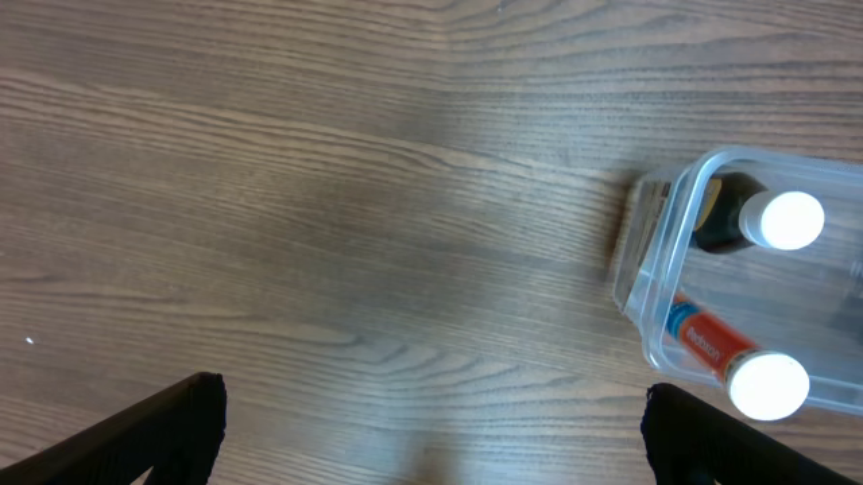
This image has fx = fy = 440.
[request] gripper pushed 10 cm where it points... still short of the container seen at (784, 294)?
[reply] Yes.
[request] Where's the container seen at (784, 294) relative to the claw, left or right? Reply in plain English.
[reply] Relative to the gripper, the container seen at (784, 294) is on the right.
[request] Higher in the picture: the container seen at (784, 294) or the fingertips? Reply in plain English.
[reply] In the picture, the container seen at (784, 294) appears higher than the fingertips.
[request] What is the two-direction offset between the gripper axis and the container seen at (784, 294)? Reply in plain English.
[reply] Aligning the claw with the container seen at (784, 294) in the tool frame takes 27.3 cm to the right and 11.2 cm down.
